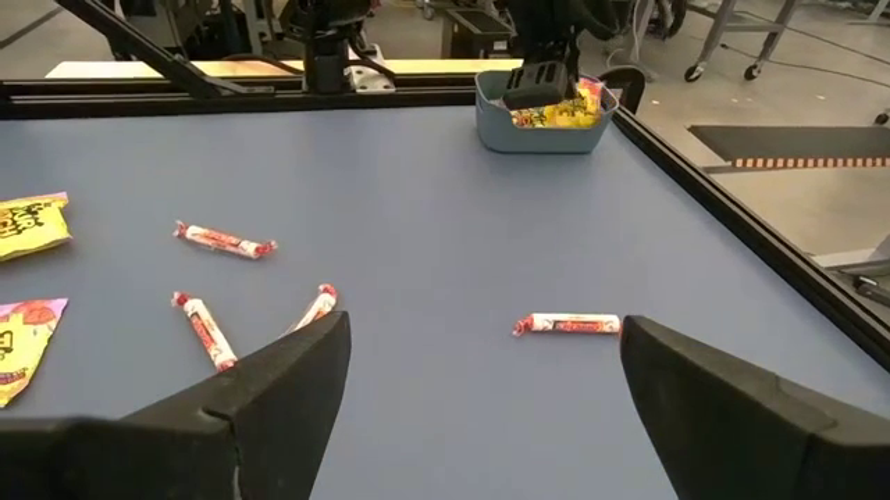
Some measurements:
- left or right: which way does the yellow candy packet seen at 32,221 go to reach the teal bin seen at 505,138?
- right
- The yellow candy packet seen at 32,221 is the target. Does the teal bin seen at 505,138 need to go farther from the camera or closer to it to reach it? Answer with one word.
- closer
- Going by the picture alone, is the yellow candy packet seen at 32,221 up or down from the teal bin seen at 505,138? One word.
- down
